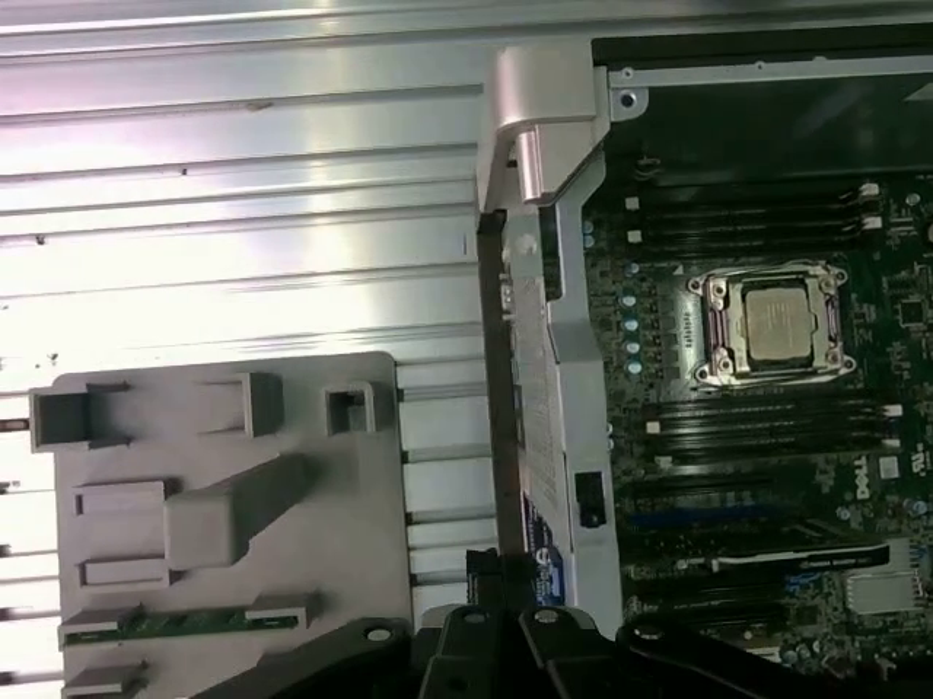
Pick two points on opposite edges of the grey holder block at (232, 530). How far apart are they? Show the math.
Real span: about 21.8 cm
Endpoints: (57, 543), (406, 518)
Apparent span = sqrt((406 - 57)^2 + (543 - 518)^2) = 350 px
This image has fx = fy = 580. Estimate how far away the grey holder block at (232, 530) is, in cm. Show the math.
Depth = focal length * real span / apparent span = 580 * 21.8 / 350 = 36.1 cm
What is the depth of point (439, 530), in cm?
36.8
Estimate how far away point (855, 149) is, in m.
0.32
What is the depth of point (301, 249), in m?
0.37
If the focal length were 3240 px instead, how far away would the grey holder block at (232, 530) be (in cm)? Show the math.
Depth = focal length * real span / apparent span = 3240 * 21.8 / 350 = 201.8 cm
